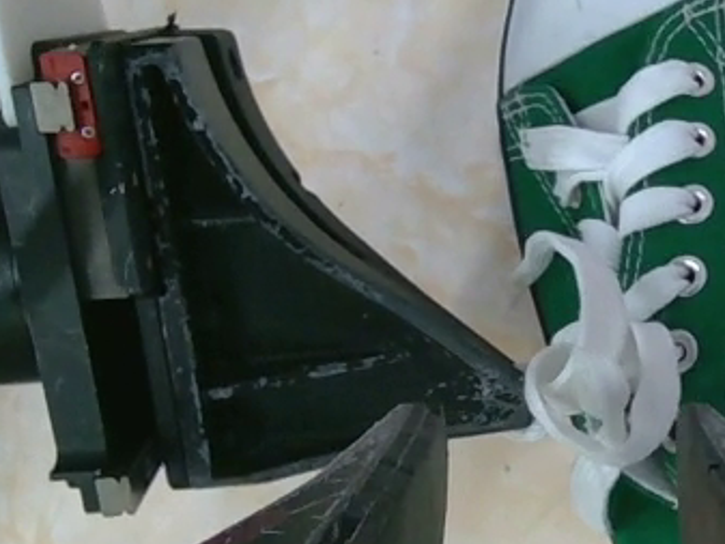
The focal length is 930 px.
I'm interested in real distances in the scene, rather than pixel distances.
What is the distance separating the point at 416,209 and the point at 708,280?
143mm

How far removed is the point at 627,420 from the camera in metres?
0.176

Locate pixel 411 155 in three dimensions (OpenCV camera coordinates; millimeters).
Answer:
(18, -40, 330)

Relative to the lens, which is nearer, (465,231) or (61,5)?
(61,5)

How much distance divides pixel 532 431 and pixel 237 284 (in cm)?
10.9

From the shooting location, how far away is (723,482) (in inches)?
3.95

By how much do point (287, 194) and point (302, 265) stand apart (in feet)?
0.077

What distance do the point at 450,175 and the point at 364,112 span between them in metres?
0.049

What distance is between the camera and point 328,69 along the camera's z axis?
0.364 metres

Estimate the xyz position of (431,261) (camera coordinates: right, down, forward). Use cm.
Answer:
(2.4, -0.4, 31.6)

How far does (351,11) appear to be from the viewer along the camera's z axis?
0.361 meters

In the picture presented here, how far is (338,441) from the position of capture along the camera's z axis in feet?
0.752

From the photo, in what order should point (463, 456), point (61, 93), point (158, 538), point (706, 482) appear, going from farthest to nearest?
point (158, 538) > point (463, 456) > point (61, 93) > point (706, 482)

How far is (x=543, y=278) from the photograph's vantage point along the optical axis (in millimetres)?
251

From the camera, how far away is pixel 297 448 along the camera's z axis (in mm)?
228

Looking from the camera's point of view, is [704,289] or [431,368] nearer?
[704,289]

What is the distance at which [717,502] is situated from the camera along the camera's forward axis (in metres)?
0.103

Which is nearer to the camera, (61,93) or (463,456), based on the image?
(61,93)

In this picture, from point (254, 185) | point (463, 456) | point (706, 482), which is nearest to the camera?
point (706, 482)

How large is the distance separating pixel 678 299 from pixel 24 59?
0.458 feet

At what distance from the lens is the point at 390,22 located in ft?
1.139

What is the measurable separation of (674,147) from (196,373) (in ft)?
0.386

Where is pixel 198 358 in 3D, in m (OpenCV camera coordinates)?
(-0.034, 0.019, 0.216)
